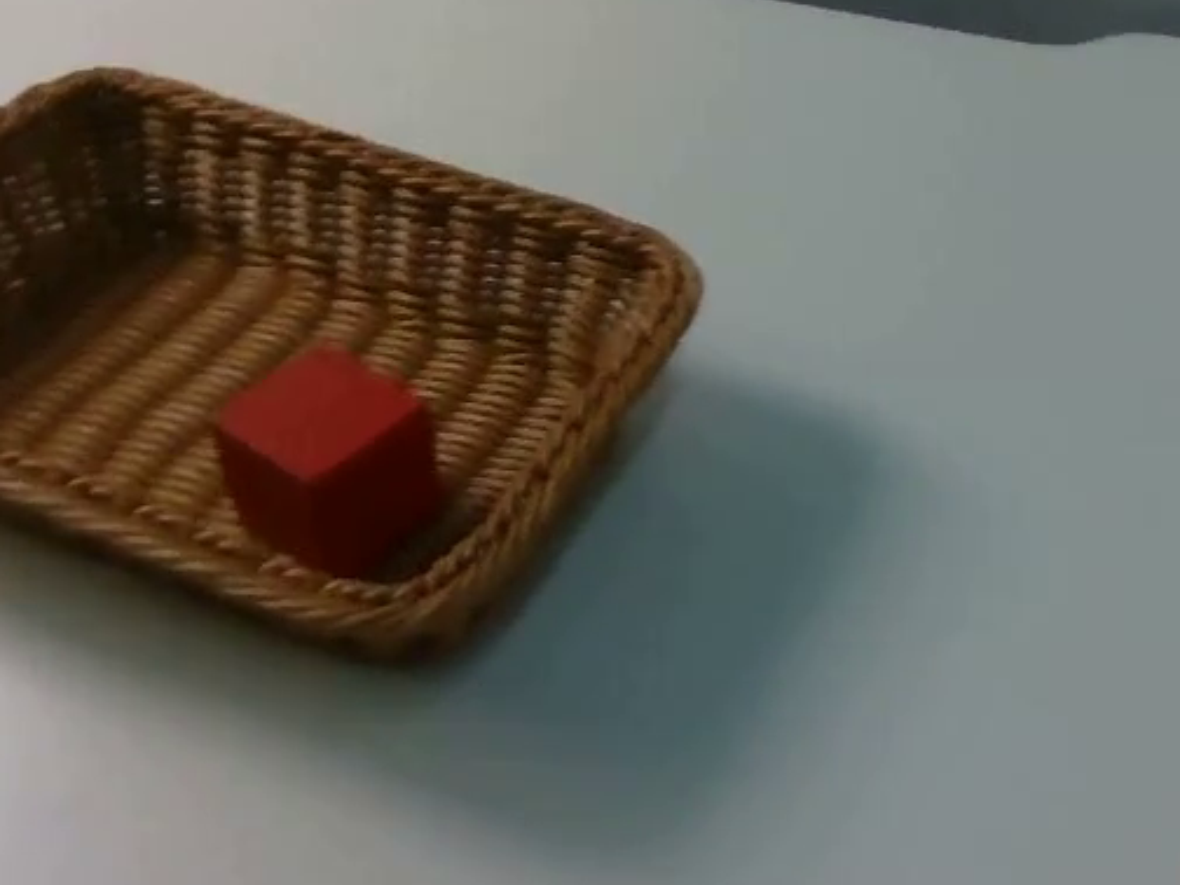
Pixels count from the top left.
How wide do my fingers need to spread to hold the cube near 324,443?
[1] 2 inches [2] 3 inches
2
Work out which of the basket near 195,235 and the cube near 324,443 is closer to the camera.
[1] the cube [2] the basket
1
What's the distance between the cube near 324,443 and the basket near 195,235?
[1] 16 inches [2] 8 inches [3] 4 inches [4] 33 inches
2
